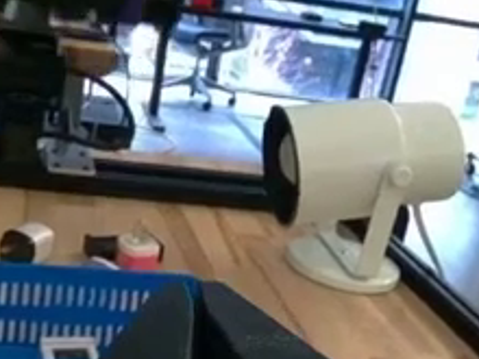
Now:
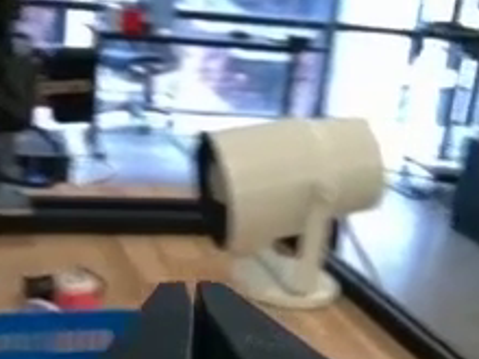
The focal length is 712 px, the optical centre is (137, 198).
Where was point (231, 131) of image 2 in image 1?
[305, 107]
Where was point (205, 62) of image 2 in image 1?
[273, 42]
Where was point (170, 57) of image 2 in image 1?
[238, 35]
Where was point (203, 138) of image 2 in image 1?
[275, 111]
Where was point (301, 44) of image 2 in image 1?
[373, 31]
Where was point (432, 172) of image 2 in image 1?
out of view
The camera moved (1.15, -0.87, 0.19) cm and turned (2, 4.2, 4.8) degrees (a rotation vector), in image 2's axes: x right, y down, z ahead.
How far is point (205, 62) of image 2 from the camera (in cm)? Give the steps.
Match in image 1: (273, 42)
Lens distortion: small
Corrected for the turn = (273, 42) rotated by (-2, -4.2, -4.8) degrees = (207, 61)
Disparity in x = 207 - 205 = 2 px, too small to triangulate
Estimated depth: about 451.0 cm
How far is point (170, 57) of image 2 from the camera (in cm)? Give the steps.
Match in image 1: (238, 35)
Lens distortion: small
Corrected for the turn = (238, 35) rotated by (-2, -4.2, -4.8) degrees = (172, 56)
Disparity in x = 172 - 170 = 2 px, too small to triangulate
Estimated depth: about 446.2 cm
